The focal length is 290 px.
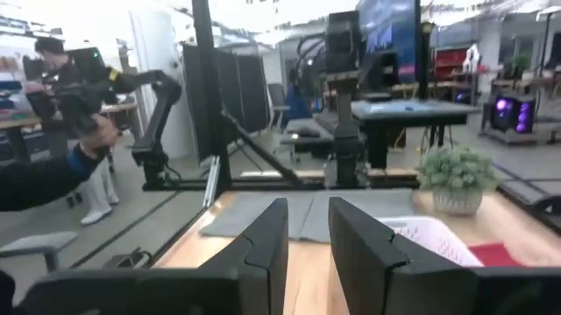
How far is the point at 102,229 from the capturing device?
2.420 meters

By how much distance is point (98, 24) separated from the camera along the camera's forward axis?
11.578 ft

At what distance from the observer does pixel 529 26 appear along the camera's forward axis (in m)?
4.055

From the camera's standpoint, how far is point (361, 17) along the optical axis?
0.519 m

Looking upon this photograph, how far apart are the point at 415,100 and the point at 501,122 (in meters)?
3.469

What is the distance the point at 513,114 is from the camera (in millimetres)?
3777

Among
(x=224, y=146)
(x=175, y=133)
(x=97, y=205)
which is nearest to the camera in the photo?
(x=224, y=146)

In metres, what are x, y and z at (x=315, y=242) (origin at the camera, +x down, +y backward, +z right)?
(0.161, -0.549, 0.066)

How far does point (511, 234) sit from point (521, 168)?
3307 millimetres

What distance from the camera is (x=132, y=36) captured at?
3557 millimetres

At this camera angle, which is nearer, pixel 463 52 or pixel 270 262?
pixel 270 262

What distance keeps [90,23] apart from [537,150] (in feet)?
19.136

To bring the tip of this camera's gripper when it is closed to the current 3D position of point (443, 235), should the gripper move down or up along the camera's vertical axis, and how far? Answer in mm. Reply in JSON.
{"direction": "down", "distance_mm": 91}

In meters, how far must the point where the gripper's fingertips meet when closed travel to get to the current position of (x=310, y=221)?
0.528

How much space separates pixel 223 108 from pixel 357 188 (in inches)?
16.72

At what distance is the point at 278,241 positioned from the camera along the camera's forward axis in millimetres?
72

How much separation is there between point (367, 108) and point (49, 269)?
1253 mm

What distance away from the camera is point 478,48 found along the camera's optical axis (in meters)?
4.521

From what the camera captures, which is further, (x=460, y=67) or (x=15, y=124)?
(x=460, y=67)

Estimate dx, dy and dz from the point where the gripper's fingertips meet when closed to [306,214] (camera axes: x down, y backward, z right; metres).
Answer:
(0.110, -0.548, 0.048)

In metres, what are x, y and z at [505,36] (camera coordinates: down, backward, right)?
(-1.854, -4.245, 3.375)

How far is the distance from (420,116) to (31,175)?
3.899 feet

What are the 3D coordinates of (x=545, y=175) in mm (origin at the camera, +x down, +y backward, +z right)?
(161, -2804, 2629)

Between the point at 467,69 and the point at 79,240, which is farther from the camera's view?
the point at 467,69

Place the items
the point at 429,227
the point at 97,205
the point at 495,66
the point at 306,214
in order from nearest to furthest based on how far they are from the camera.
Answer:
the point at 429,227 < the point at 306,214 < the point at 97,205 < the point at 495,66

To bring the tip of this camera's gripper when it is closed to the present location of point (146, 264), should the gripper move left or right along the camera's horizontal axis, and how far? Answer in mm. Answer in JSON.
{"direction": "left", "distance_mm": 258}

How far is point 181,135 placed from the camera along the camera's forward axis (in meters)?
3.816
